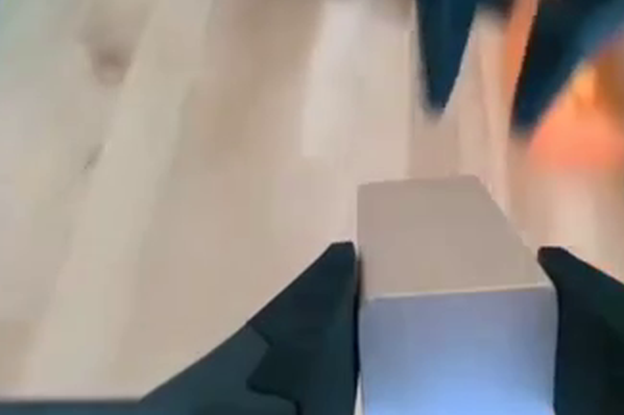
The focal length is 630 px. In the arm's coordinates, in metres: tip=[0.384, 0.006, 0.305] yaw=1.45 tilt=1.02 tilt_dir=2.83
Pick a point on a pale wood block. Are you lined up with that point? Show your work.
Pale wood block: at (446, 312)
Going straight down, the gripper lands at: (440, 283)
Gap right in the picture ~ -0.006 m
Gap up in the picture ~ -0.012 m
Picture right, in the arm's axes = (cos(yaw), sin(yaw)) = (cos(1.45), sin(1.45)) = (0.121, 0.993)
Picture up, in the arm's axes = (-sin(yaw), cos(yaw)) = (-0.993, 0.121)
Move = gap right * picture right + gap up * picture up = -0.006 * (0.121, 0.993) + (-0.012) * (-0.993, 0.121) = (0.011, -0.007) m
Goal = tip + move = (0.384, 0.006) + (0.011, -0.007) = (0.395, -0.001) m
Length of the move = sqrt(0.011**2 + (-0.007)**2) = 0.013 m
Lined up (within 0.02 m)? 0.013 < 0.02, so yes
